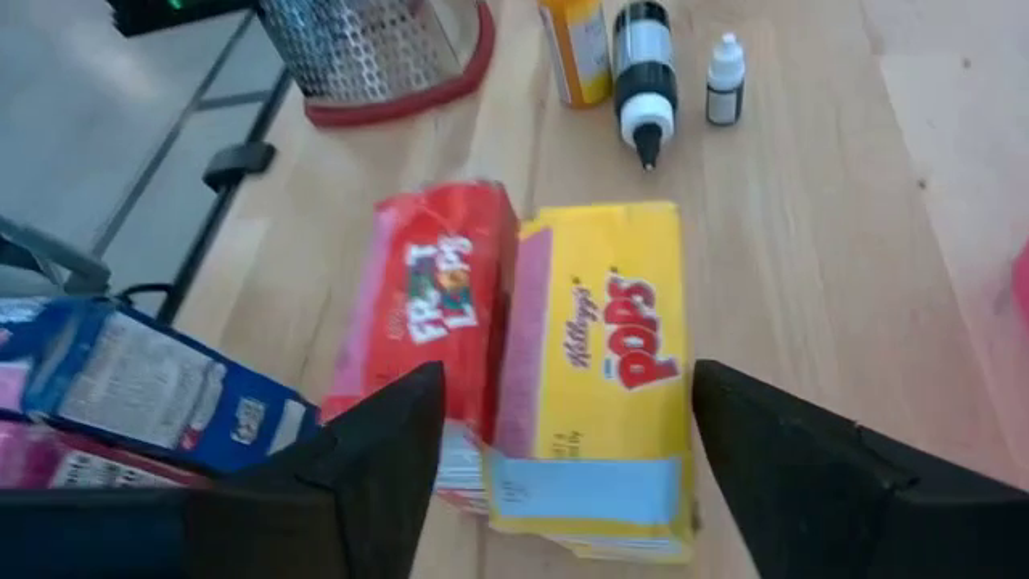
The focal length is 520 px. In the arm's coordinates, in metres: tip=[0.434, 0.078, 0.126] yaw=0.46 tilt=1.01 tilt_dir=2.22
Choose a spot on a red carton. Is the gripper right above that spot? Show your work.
Red carton: pixel (426, 328)
Going straight down, the gripper lands at: (566, 380)
Error right in the image ≈ -0.031 m
Error up in the image ≈ 0.016 m
Image right, in the arm's axes = (cos(yaw), sin(yaw)) = (cos(0.46), sin(0.46)) = (0.896, 0.444)
Image up, in the arm's axes = (-sin(yaw), cos(yaw)) = (-0.444, 0.896)
Move = error right × image right + error up × image up = -0.031 × (0.896, 0.444) + 0.016 × (-0.444, 0.896) = (-0.035, 0.001) m
Target = tip + move = (0.434, 0.078) + (-0.035, 0.001) = (0.399, 0.079) m
Distance to move = √((-0.035)² + 0.001²) = 0.035 m
Lined up (within 0.02 m)? 0.035 ≥ 0.02, so no
